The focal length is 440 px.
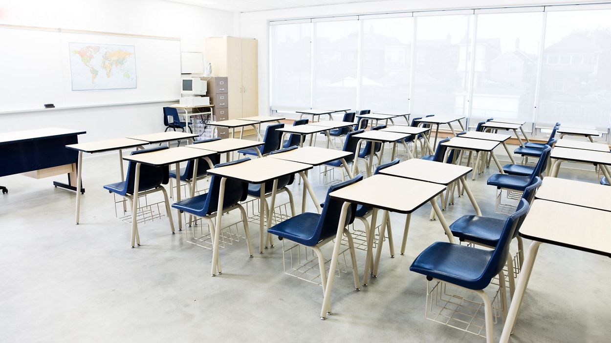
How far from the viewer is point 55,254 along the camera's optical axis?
11.7ft

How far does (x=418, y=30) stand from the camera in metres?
8.75

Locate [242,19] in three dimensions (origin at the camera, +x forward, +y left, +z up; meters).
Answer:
(10.76, 1.56, 3.75)

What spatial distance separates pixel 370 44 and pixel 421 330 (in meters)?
7.76

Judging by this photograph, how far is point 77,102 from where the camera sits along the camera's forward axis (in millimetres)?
7648

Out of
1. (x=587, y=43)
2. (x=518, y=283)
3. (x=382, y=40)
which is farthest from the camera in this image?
(x=382, y=40)

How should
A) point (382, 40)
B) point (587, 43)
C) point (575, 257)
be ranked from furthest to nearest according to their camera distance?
1. point (382, 40)
2. point (587, 43)
3. point (575, 257)

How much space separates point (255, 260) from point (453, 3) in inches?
272

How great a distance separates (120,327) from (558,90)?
796 centimetres

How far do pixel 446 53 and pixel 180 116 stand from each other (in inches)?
222

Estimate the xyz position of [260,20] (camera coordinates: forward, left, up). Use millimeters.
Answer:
(10484, 1084, 3631)

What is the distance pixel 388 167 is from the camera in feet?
11.0

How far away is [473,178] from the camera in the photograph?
6250 millimetres

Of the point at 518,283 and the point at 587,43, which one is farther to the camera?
the point at 587,43

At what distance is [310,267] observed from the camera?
3.38 meters

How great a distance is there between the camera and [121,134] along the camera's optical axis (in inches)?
334

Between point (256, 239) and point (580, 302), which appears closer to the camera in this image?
point (580, 302)

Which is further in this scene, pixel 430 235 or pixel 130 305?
pixel 430 235

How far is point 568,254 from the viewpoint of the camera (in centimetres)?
367

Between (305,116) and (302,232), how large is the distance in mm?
7915

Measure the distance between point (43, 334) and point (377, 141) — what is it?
146 inches

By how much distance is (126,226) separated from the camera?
4.22 m

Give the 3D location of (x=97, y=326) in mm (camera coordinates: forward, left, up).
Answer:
(2553, 1214, -904)
